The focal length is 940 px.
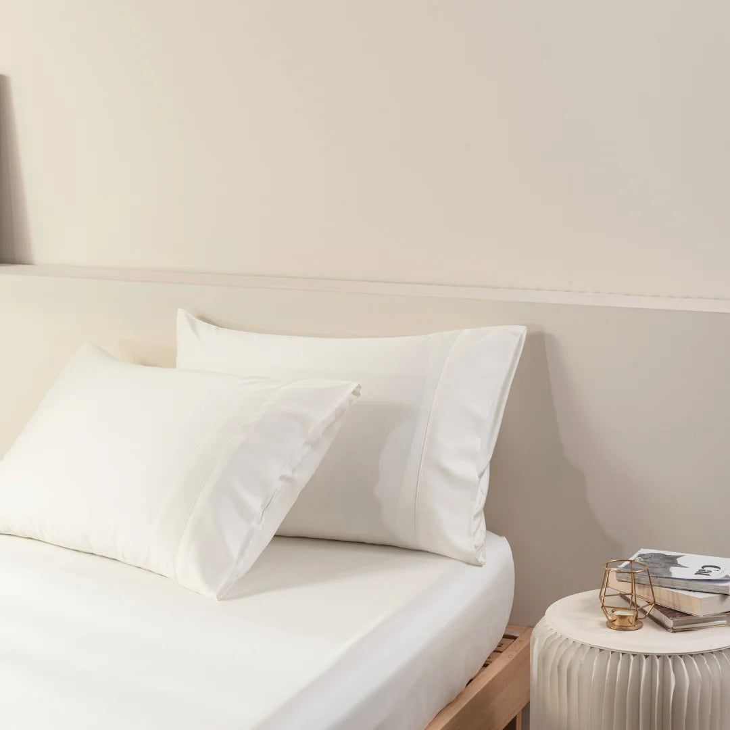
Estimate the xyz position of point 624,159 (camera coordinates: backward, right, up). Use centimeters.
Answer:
(-196, 54, 43)

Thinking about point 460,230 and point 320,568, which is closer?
point 320,568

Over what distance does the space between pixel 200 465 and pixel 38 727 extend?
23.1 inches

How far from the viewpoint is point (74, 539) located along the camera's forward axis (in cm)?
177

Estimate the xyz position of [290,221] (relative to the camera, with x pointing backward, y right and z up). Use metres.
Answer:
(-2.36, -0.19, 0.36)

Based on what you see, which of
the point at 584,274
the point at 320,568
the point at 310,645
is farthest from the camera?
the point at 584,274

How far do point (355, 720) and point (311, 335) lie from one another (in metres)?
1.02

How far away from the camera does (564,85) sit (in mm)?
1991

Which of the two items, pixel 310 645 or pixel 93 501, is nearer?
pixel 310 645

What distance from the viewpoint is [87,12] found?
8.38 feet

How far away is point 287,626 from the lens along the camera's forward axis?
146 centimetres

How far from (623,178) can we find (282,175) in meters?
0.84

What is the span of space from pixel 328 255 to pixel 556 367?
673 mm

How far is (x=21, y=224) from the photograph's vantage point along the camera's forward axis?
278cm

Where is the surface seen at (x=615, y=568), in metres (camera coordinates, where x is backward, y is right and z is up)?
(-1.57, 0.42, -0.34)

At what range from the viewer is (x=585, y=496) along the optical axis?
76.8 inches

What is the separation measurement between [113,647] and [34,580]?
34cm

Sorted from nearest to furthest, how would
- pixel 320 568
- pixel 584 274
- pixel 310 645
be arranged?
pixel 310 645
pixel 320 568
pixel 584 274

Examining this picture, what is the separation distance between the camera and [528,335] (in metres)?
1.97

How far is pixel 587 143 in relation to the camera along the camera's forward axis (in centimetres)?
199

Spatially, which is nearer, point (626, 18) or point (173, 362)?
point (626, 18)

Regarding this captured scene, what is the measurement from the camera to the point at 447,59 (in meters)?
2.11

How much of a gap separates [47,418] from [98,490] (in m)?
0.29
